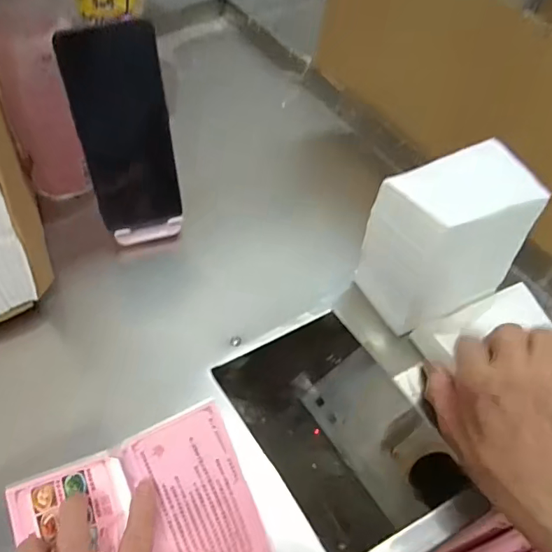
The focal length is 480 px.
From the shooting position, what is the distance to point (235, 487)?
305 millimetres

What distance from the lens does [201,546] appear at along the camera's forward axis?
289 millimetres

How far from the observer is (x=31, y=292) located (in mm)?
384

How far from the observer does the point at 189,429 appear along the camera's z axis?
0.33 meters

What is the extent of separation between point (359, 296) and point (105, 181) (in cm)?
24.8

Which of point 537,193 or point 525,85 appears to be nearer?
point 537,193

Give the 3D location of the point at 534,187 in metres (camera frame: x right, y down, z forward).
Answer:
(0.180, -0.058, 0.390)

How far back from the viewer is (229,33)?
738 mm

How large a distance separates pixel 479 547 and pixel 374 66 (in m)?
0.46

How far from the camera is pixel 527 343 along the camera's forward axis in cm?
35.3

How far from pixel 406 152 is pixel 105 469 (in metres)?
0.43

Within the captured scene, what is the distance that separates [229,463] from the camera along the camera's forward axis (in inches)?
12.35

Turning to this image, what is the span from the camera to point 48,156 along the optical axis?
45.7 centimetres

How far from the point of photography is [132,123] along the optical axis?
1.358 ft

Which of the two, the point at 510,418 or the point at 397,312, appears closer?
the point at 510,418

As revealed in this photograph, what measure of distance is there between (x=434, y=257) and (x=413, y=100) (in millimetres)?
233

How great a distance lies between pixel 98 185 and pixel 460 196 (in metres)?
0.29

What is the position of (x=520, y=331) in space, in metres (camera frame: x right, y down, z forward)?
(0.166, 0.042, 0.358)

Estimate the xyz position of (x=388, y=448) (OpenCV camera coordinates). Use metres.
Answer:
(0.114, 0.180, 0.494)

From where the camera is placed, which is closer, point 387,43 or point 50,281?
point 50,281

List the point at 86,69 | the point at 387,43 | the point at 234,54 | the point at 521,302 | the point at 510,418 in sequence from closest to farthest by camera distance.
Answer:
the point at 510,418 → the point at 86,69 → the point at 521,302 → the point at 387,43 → the point at 234,54

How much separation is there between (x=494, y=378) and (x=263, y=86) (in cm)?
47.7

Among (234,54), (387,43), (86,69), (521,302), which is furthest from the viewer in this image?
(234,54)
